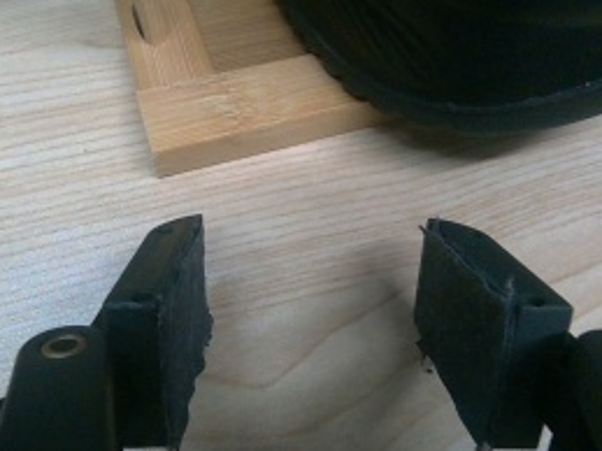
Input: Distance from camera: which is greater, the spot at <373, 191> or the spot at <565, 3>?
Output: The spot at <373, 191> is further away.
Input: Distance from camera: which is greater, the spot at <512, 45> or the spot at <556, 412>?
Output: The spot at <512, 45> is further away.
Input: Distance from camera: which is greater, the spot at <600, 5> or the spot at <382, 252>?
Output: The spot at <382, 252> is further away.
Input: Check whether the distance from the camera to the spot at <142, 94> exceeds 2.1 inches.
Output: yes
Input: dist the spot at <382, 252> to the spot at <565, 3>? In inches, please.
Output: Roughly 2.3 inches in a straight line.
